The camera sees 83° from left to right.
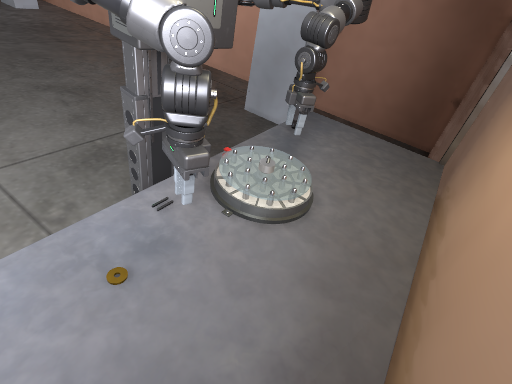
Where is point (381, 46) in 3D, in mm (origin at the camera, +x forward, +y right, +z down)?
(3335, 1456, -1688)

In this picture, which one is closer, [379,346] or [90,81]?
[379,346]

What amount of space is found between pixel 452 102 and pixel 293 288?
11.611 ft

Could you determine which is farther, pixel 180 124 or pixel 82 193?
pixel 82 193

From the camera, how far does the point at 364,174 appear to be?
1009mm

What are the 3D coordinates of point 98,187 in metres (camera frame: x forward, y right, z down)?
(1.976, -1.083, -0.031)

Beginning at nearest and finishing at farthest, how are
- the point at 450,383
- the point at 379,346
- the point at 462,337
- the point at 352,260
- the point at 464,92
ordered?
the point at 450,383, the point at 462,337, the point at 379,346, the point at 352,260, the point at 464,92

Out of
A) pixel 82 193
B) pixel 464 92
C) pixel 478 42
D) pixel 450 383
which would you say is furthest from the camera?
pixel 464 92

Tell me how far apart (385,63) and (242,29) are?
211.3 cm

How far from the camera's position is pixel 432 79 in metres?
3.191

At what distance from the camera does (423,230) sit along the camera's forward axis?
809 mm

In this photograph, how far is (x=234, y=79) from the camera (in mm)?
4497

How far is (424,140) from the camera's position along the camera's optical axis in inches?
137.21

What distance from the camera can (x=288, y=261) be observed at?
2.076 ft

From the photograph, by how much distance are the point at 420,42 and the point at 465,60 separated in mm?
485

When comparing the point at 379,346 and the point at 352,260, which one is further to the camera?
the point at 352,260

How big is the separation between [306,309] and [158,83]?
0.968 metres

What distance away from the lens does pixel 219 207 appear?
735 mm

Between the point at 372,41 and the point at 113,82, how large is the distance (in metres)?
3.145

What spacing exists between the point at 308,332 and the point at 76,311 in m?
0.392

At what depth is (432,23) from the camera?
299.4 centimetres

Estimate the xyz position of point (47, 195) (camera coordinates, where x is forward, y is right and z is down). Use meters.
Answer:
(1.833, -1.330, 0.022)

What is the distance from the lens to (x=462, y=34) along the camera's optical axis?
289.8 cm
